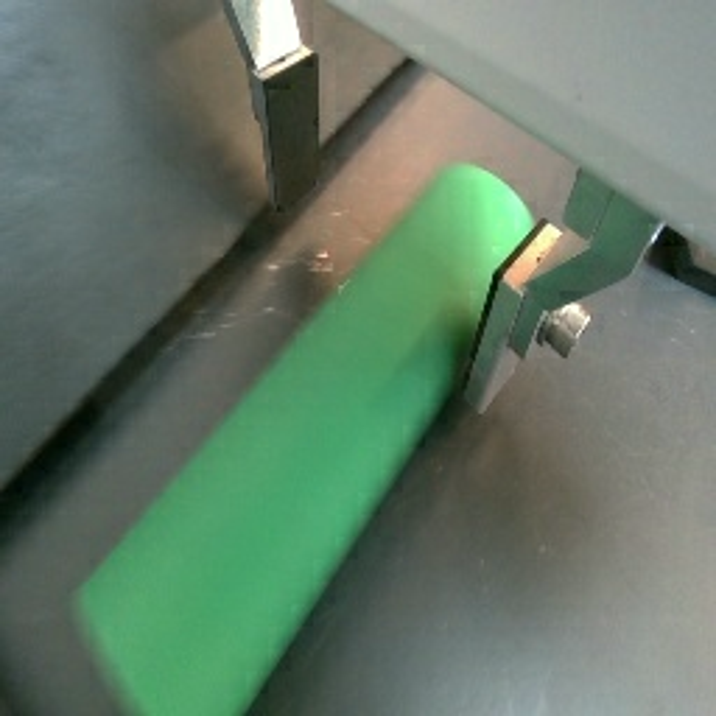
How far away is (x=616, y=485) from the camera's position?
127 millimetres

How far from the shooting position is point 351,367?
115 millimetres

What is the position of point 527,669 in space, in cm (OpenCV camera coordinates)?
(4.3, 5.6, 10.6)

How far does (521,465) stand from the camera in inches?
5.17

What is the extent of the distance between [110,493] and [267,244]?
0.092 meters

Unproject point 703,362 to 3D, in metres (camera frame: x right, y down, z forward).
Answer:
(0.119, 0.000, 0.146)

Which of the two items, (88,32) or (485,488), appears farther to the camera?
(88,32)

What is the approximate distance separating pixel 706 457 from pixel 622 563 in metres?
0.041

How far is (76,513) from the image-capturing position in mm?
129

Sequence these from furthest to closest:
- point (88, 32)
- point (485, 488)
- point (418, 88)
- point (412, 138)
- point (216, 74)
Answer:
point (418, 88) > point (412, 138) > point (216, 74) > point (88, 32) > point (485, 488)

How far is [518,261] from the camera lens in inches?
4.08

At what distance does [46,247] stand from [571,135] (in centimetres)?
14.7

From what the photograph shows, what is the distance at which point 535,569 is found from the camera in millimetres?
117

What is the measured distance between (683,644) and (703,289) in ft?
0.336

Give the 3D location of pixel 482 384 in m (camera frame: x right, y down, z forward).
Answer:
(0.036, 0.005, 0.120)

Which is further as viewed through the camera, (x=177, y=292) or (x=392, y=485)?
(x=177, y=292)

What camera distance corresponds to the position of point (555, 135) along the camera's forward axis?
0.060 meters

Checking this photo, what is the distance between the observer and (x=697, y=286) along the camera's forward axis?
6.35 inches

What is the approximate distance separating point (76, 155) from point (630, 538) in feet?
0.624

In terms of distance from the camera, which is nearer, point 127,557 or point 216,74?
point 127,557

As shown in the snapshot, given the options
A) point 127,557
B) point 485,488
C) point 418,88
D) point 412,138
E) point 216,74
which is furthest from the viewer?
point 418,88

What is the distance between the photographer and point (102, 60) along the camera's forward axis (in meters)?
0.150

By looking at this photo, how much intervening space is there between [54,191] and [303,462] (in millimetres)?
108
